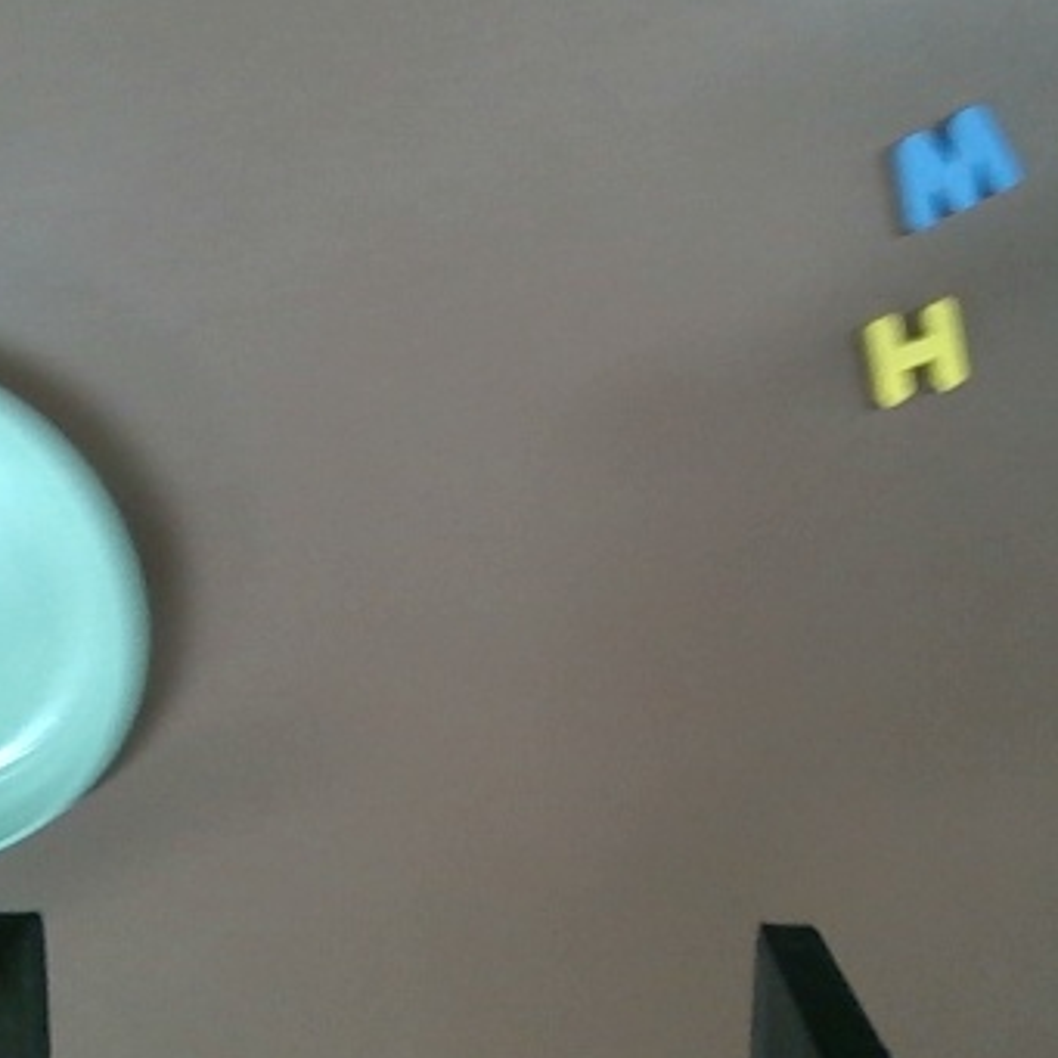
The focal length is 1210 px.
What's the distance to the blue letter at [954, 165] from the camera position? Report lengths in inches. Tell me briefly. Along the camera's viewing axis, the blue letter at [954, 165] is 16.2 inches out.
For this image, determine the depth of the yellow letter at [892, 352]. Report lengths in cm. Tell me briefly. The yellow letter at [892, 352] lies at roughly 42.6 centimetres from the camera.
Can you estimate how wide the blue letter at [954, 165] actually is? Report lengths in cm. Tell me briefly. The span of the blue letter at [954, 165] from edge to edge is 4.0 centimetres.
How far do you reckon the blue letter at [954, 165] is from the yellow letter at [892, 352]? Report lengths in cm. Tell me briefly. Going straight from the blue letter at [954, 165] to the yellow letter at [892, 352] covers 6.6 centimetres.
